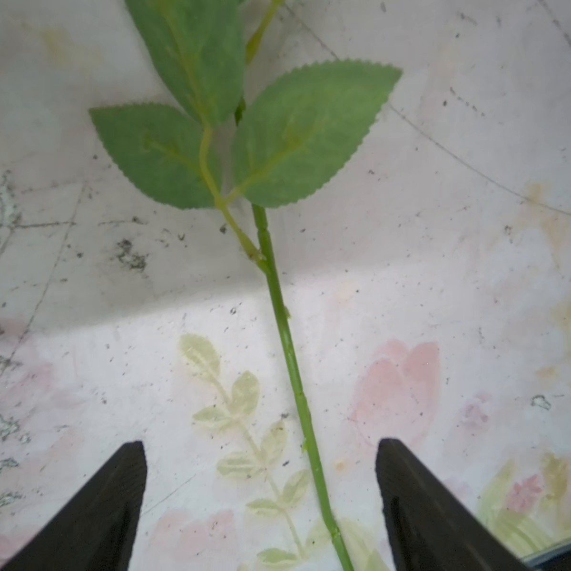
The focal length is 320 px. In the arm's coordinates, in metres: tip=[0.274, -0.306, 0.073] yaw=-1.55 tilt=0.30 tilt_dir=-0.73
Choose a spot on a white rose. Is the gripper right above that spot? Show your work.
White rose: pixel (288, 346)
Where the gripper would land: (235, 360)
Error right in the image ≈ 0.025 m
Error up in the image ≈ 0.005 m
Image right, in the arm's axes = (cos(yaw), sin(yaw)) = (cos(-1.55), sin(-1.55)) = (0.021, -1.000)
Image up, in the arm's axes = (-sin(yaw), cos(yaw)) = (1.000, 0.021)
Move = error right * image right + error up * image up = 0.025 * (0.021, -1.000) + 0.005 * (1.000, 0.021) = (0.006, -0.025) m
New position = tip + move = (0.274, -0.306) + (0.006, -0.025) = (0.280, -0.331) m
Distance to move = sqrt(0.006^2 + (-0.025)^2) = 0.026 m
Lined up (within 0.02 m)? 0.026 >= 0.02, so no
